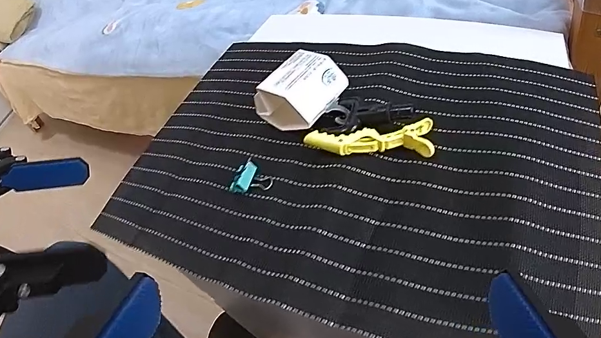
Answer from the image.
Query: From the camera's view, compared with the teal binder clip near (246, 177), is the yellow clip near (374, 140) right or left?
Result: right
Query: can you tell me if the teal binder clip near (246, 177) is down or up from the white carton near (300, 95) in the picture?
Result: down
Query: In terms of width, is the white carton near (300, 95) smaller than 1 in?
Result: no
